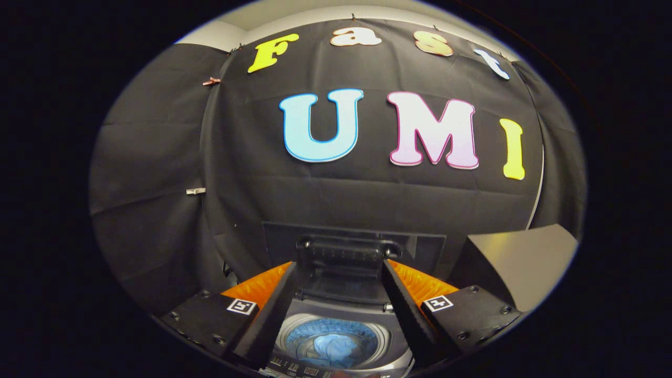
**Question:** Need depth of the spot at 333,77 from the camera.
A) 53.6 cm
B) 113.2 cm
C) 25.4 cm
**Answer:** A

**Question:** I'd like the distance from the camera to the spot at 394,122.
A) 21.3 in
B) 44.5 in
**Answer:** A

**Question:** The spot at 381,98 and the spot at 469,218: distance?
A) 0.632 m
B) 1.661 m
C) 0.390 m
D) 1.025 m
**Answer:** A

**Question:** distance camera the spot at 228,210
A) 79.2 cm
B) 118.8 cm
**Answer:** A

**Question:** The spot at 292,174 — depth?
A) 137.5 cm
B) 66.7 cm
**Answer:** B

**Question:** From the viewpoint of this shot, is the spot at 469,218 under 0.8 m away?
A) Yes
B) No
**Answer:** A

